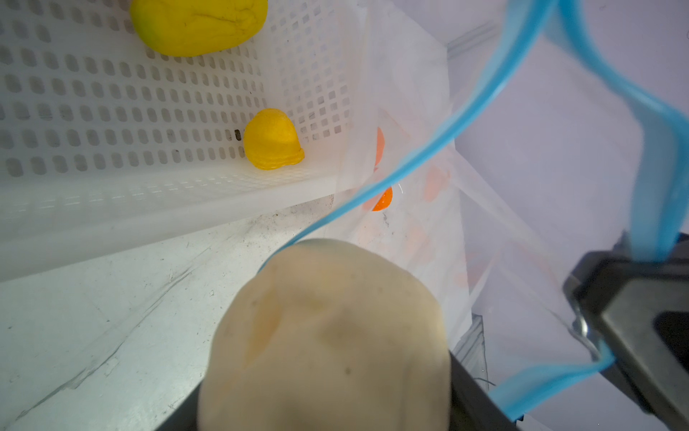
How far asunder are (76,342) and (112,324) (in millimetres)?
19

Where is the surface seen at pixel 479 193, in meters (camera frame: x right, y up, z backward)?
(0.386, 0.049, -0.663)

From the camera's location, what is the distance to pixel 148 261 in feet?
0.640

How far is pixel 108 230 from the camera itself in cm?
10.5

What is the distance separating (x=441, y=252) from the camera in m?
0.549

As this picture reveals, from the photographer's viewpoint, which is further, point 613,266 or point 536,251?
point 536,251

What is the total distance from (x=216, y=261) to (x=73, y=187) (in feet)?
0.363

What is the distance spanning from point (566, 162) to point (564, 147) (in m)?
0.034

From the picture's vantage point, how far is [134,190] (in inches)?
7.46

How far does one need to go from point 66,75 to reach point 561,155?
0.800 metres

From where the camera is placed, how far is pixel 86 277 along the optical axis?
17.1 cm

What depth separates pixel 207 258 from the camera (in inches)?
8.85

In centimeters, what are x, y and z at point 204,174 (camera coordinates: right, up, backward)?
(-12.5, 3.3, -22.5)

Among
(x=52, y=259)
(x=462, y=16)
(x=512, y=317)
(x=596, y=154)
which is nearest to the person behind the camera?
(x=52, y=259)

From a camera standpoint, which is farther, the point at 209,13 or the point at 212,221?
the point at 209,13

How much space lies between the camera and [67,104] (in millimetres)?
165

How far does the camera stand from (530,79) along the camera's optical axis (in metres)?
0.574

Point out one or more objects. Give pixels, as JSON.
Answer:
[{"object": "cream-white food", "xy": [327, 336]}]
